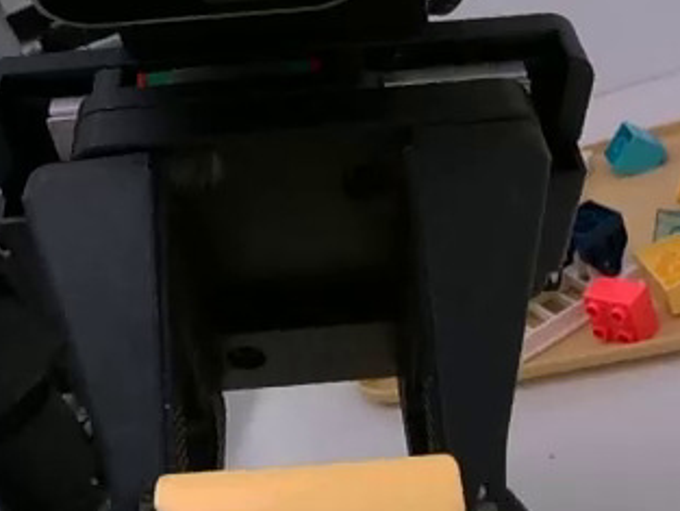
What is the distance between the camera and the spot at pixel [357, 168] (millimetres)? 133
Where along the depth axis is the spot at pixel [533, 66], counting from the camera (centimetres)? 14.5
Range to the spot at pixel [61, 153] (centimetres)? 13.9
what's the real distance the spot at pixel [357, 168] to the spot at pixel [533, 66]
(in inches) 1.5
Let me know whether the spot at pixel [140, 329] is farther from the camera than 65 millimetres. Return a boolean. true
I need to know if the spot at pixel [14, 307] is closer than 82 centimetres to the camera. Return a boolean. true
